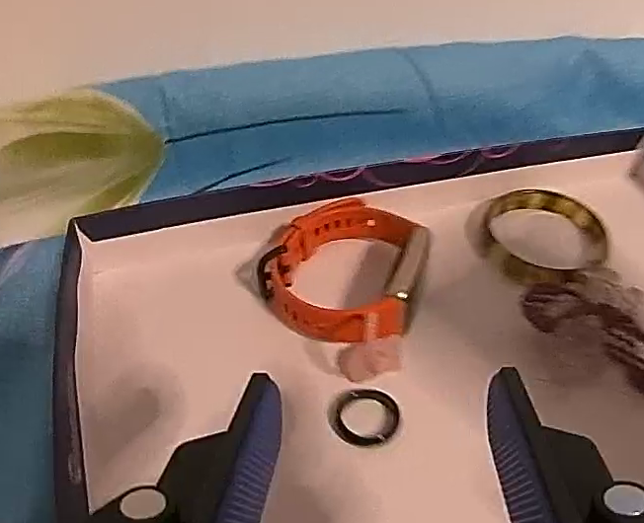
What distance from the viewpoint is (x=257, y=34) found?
30.6 centimetres

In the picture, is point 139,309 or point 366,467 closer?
point 366,467

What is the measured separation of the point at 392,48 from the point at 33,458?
0.27 m

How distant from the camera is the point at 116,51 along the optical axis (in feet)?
0.96

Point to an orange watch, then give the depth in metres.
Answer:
(343, 268), 0.256 metres

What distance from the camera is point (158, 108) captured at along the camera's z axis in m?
0.30

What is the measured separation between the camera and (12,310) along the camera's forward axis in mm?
238

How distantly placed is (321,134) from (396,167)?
6.9 centimetres

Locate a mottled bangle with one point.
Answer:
(545, 234)

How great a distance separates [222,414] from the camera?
205 mm

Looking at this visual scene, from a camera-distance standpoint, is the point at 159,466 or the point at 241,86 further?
the point at 241,86

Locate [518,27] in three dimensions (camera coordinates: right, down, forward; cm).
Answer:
(11.8, -14.3, 33.7)

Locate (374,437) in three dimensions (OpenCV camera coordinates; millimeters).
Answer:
(17, 59, 196)

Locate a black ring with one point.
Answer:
(367, 418)

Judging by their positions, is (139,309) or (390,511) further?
(139,309)

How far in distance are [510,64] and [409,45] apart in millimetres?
61

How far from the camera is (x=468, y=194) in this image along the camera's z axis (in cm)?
28.3

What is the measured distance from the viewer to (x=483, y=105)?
0.33 metres

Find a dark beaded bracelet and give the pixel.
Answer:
[595, 328]

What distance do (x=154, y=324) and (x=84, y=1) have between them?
0.17 metres

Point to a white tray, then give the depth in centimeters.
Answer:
[73,340], 20.5 centimeters

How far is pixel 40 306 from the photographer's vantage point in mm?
239
